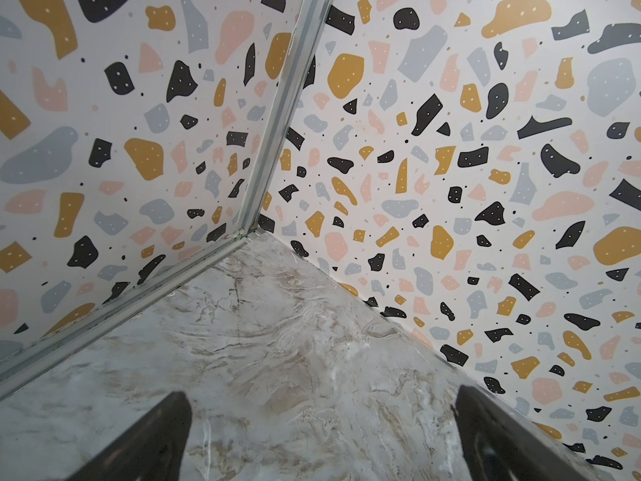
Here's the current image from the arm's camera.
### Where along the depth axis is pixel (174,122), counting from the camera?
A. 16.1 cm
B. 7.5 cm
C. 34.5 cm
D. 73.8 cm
C.

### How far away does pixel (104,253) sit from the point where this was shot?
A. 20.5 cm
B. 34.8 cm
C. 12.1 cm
B.

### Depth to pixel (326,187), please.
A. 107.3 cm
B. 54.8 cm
B.

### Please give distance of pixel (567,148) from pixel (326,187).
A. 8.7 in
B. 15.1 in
B.

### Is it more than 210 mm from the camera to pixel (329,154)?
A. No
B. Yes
B.

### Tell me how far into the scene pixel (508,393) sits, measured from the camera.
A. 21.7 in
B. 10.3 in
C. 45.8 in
A.

